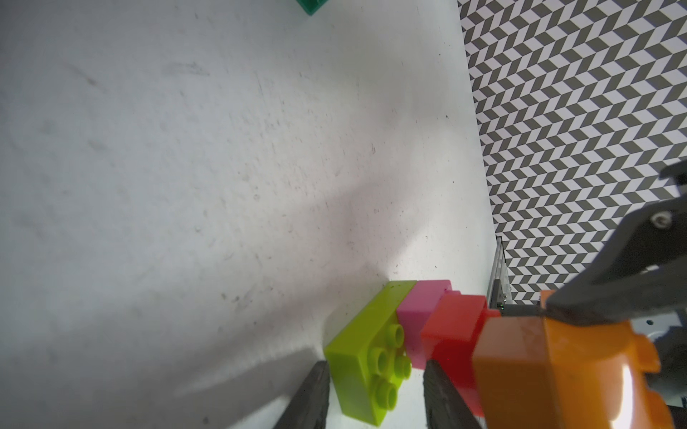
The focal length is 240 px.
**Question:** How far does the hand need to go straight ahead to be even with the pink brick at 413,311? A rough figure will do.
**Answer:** 2 centimeters

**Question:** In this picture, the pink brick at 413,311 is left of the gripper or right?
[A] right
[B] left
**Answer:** A

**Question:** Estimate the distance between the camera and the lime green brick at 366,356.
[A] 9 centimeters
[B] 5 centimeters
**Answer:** A

